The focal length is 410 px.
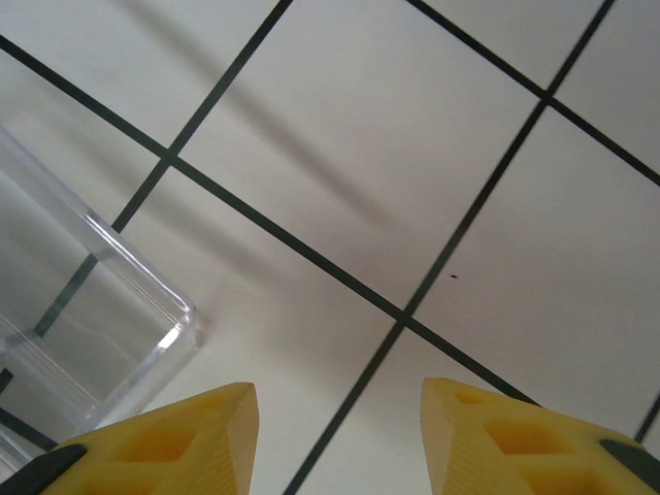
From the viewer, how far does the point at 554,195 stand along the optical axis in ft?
0.499

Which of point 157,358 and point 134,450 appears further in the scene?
point 157,358

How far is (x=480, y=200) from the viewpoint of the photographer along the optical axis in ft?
0.490

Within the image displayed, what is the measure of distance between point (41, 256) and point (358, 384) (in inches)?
4.54

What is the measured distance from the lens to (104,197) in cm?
13.7

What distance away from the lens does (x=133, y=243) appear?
137 millimetres

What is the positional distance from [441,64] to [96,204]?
13.3 centimetres

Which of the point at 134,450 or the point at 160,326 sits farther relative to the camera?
the point at 160,326

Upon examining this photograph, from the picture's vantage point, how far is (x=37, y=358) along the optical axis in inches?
5.22

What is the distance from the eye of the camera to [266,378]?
0.458ft

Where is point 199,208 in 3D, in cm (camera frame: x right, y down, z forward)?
(-4.5, -1.5, 14.0)

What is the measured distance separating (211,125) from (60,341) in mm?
89

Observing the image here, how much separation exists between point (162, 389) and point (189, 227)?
0.182 feet

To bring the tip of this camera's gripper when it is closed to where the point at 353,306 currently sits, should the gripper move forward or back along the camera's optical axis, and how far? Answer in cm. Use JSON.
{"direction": "forward", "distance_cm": 5.0}

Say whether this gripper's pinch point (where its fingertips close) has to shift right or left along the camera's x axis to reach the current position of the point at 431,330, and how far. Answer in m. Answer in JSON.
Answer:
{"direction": "right", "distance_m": 0.034}

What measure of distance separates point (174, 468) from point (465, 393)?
0.054 metres

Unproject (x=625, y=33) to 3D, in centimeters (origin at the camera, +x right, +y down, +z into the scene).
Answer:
(11.5, -8.5, 15.8)

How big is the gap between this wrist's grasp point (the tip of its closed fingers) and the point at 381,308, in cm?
5.6

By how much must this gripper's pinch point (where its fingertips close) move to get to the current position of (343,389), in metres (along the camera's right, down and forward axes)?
(0.003, 0.014, 0.049)

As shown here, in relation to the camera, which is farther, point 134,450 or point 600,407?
point 600,407

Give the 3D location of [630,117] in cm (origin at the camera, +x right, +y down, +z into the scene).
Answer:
(11.7, -5.2, 15.6)

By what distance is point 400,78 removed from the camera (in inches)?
5.85

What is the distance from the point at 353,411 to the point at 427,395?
6.2 cm

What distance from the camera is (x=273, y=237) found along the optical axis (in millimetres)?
142

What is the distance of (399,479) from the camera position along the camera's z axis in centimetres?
14.2
